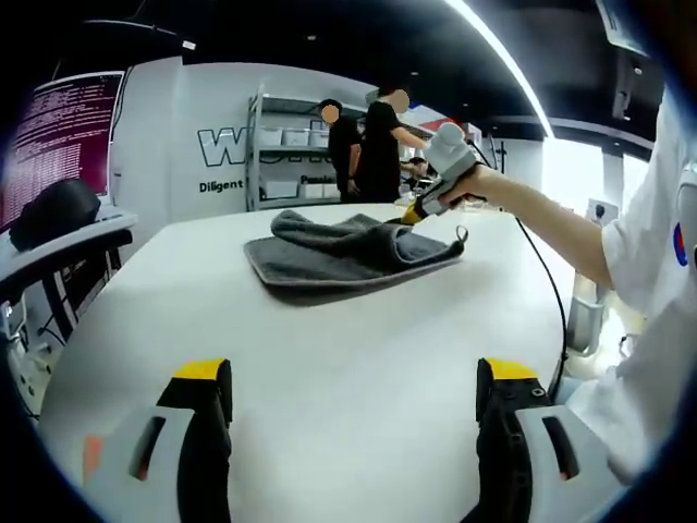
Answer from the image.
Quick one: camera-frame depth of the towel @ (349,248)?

0.395 m

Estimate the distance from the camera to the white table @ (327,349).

0.183 m

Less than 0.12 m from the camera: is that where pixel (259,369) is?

no

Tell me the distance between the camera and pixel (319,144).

2.396 m

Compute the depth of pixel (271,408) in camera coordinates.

0.121 m

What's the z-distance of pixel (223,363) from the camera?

0.089 m

